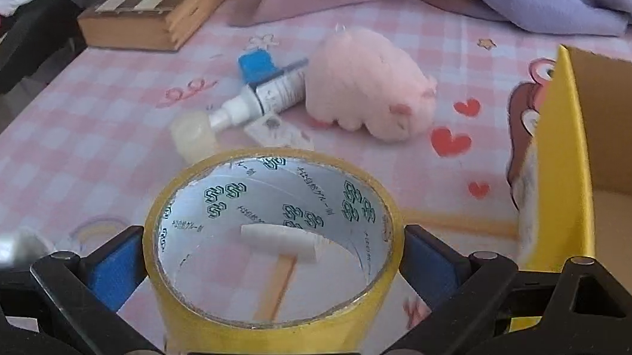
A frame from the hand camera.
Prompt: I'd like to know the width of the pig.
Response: Roughly 7.2 cm.

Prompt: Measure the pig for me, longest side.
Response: Roughly 10.3 cm.

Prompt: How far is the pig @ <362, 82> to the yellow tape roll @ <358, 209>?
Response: Roughly 19.3 cm.

